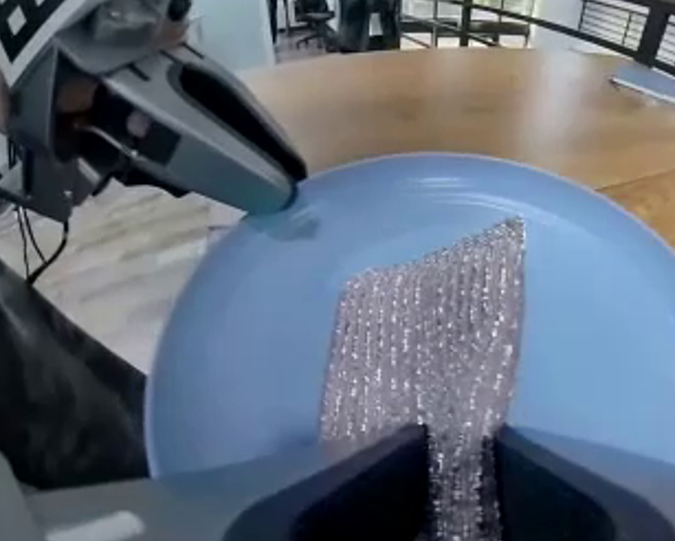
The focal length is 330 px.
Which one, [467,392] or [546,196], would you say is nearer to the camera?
[467,392]

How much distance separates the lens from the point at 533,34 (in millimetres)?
3648

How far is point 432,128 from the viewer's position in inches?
12.21

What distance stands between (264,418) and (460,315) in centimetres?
8.9

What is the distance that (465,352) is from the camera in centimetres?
10.2

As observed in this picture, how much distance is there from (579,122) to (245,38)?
3547mm

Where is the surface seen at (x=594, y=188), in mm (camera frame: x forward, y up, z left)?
(210, 69, -204)

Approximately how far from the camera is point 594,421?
0.101 m

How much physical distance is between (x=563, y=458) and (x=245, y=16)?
3.773 metres

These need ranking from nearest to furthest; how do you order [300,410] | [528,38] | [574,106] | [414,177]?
[300,410] < [414,177] < [574,106] < [528,38]

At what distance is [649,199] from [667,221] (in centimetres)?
3.0

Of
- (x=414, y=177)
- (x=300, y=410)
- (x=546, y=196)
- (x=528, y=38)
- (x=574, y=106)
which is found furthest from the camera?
(x=528, y=38)

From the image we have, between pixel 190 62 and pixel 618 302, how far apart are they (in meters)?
0.267

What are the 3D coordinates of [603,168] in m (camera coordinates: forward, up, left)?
(0.228, 0.097, -0.235)

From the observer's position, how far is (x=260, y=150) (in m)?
0.179

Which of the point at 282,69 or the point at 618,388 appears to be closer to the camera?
the point at 618,388

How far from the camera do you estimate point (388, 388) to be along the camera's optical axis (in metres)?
0.116

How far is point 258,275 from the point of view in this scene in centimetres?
17.8

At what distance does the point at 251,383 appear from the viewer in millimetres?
145

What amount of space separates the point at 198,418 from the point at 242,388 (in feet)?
0.072

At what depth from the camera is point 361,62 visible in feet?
1.749

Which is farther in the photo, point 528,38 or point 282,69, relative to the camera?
point 528,38

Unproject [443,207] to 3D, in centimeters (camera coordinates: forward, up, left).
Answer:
(19.9, 4.0, -6.5)
